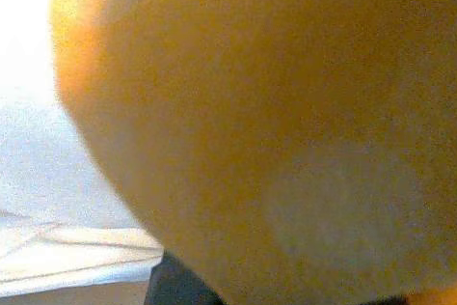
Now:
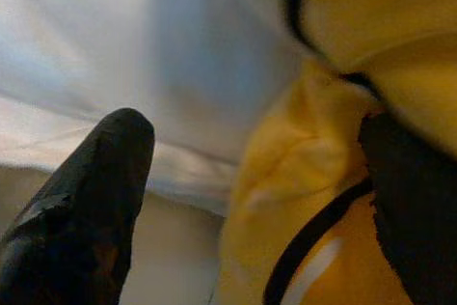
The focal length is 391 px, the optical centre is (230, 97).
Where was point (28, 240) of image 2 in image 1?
on the gripper
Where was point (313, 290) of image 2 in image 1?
out of view
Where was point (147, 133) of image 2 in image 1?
on the gripper
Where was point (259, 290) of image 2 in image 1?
out of view
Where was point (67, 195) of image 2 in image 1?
on the gripper
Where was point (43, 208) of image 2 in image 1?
on the gripper
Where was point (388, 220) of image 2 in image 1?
on the gripper
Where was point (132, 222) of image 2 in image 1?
on the gripper
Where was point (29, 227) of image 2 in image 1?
on the gripper
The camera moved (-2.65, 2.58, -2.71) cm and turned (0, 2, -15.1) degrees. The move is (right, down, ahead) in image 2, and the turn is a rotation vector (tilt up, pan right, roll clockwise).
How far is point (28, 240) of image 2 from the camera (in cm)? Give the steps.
In image 1: it moves with the camera, so can't triangulate
Depth by eye ≈ 5.8 cm
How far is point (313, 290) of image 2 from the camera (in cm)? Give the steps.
In image 1: out of view, so can't triangulate
Depth by eye ≈ 10.9 cm
